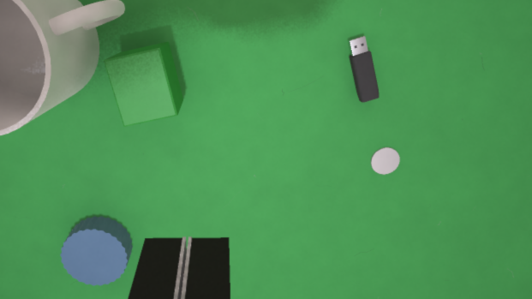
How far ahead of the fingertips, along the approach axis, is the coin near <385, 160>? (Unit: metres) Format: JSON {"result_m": 0.203}
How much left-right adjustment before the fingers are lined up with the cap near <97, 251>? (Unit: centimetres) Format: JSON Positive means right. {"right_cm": -9.7}
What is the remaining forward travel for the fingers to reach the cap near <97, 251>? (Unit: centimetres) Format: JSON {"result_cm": 17.6}
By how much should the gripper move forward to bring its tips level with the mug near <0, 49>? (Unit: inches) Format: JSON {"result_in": 8.1}
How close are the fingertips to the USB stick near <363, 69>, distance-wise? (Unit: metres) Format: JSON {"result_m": 0.233}
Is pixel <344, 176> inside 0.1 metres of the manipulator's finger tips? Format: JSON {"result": false}
